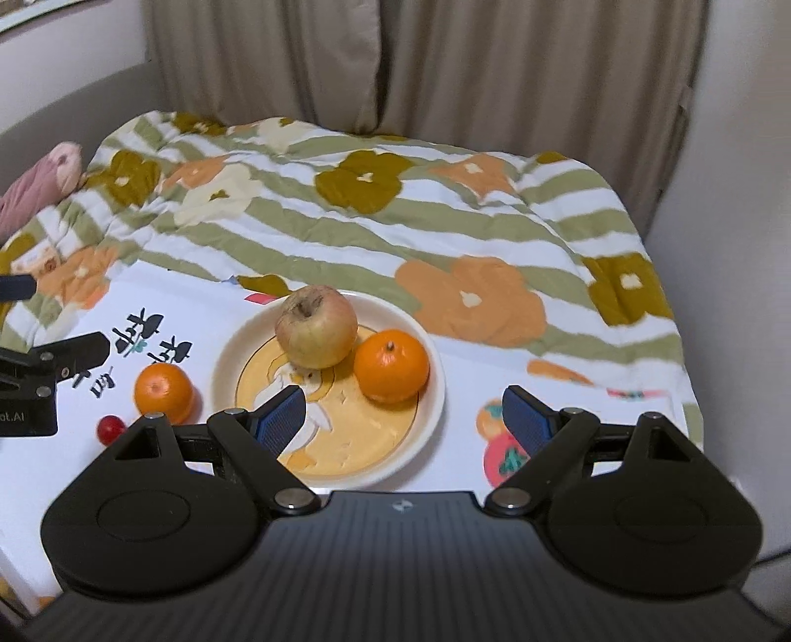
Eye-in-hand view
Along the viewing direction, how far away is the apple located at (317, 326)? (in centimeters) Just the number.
28.9
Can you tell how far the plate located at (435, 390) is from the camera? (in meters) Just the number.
0.291
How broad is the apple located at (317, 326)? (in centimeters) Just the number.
7.0
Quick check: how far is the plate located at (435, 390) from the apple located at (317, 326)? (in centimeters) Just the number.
10.8
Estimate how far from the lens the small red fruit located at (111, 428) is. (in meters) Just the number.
0.241
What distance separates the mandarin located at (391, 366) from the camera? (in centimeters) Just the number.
28.5
